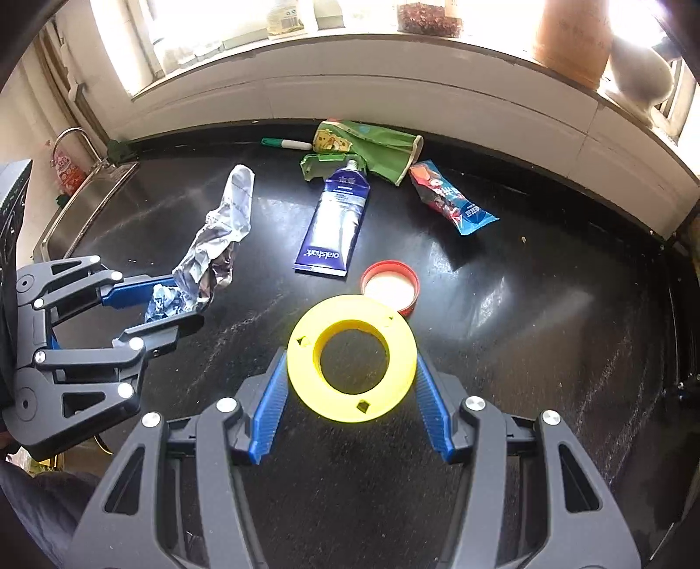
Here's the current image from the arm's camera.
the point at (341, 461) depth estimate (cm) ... 17
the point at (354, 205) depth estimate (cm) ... 28
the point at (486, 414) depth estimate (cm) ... 7
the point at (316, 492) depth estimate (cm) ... 16
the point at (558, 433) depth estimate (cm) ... 5
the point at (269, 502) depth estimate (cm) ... 16
